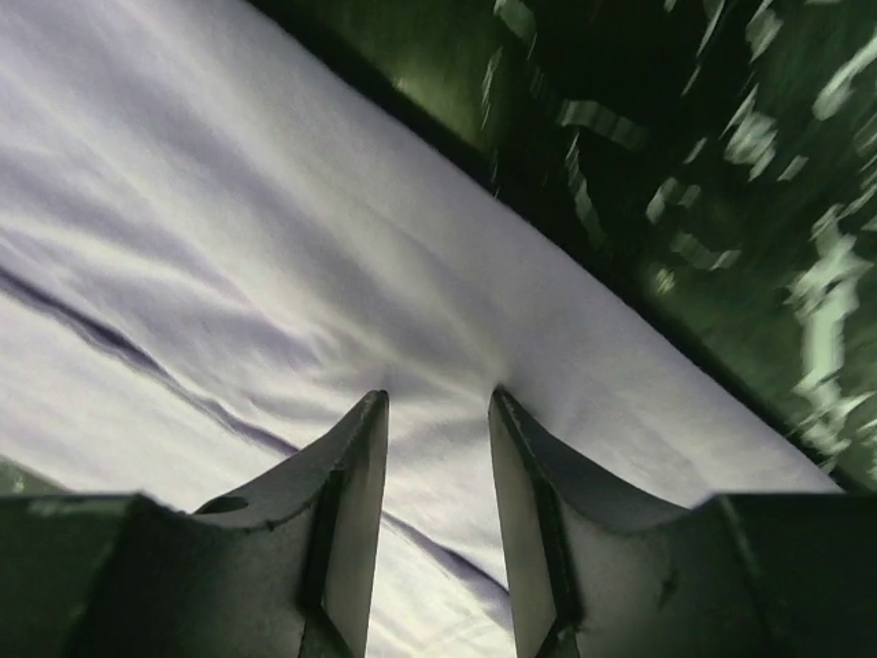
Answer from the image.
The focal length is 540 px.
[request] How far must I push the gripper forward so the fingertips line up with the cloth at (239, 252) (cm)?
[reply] 1.8
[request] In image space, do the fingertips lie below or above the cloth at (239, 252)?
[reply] below
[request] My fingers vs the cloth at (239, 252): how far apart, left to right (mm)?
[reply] left 48
